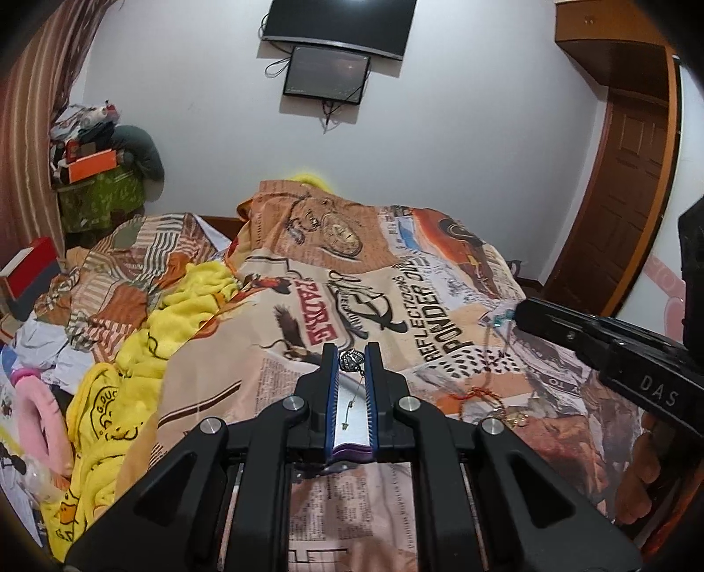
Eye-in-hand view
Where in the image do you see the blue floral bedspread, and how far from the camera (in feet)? I don't see a blue floral bedspread.
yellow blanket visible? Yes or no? Yes
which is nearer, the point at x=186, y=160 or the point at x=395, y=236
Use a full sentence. From the camera's viewpoint, the closer of the point at x=186, y=160 and the point at x=395, y=236 is the point at x=395, y=236.
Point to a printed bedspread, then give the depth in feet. x=440, y=282, 1.7 ft
